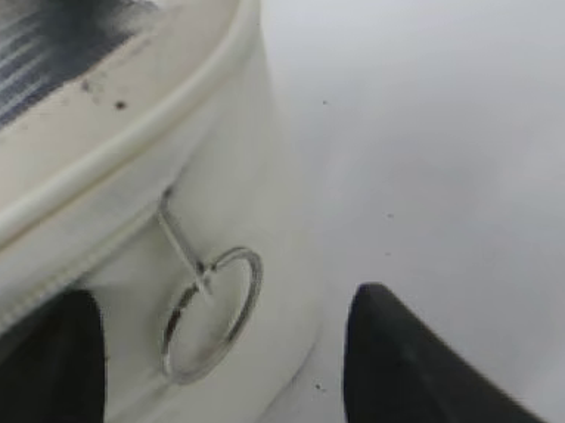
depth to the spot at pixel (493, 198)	27 cm
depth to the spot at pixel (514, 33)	31 cm
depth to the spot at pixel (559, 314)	24 cm
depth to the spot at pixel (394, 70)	30 cm
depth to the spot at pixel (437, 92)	30 cm
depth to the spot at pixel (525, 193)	27 cm
